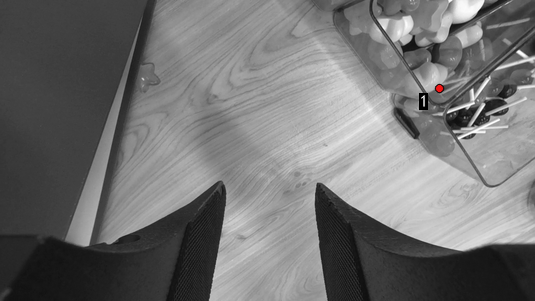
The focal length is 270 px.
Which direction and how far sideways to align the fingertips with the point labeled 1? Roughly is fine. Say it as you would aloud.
Right by twelve centimetres
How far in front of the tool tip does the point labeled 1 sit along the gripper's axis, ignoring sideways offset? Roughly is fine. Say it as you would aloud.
Eight centimetres
